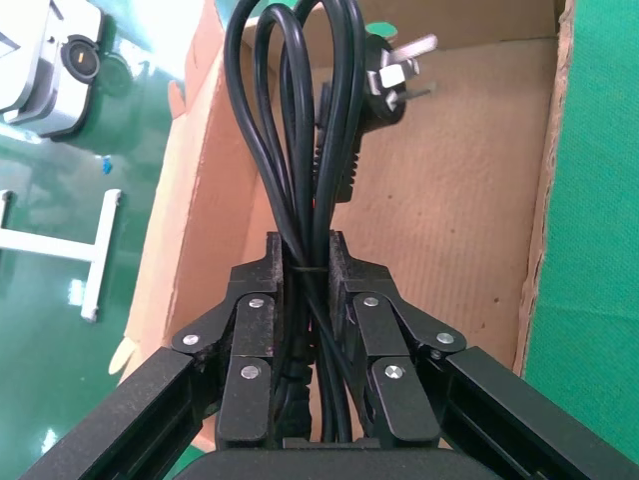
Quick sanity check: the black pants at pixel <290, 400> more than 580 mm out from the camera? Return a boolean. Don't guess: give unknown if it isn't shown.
unknown
Which is further into the scene, the surface at <233, 397> or the surface at <12, 360>?
the surface at <12, 360>
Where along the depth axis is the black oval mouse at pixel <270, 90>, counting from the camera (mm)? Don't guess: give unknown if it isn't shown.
unknown
Which object, the surface at <550, 206> or the surface at <27, 345>, has more distance to the camera?
the surface at <27, 345>
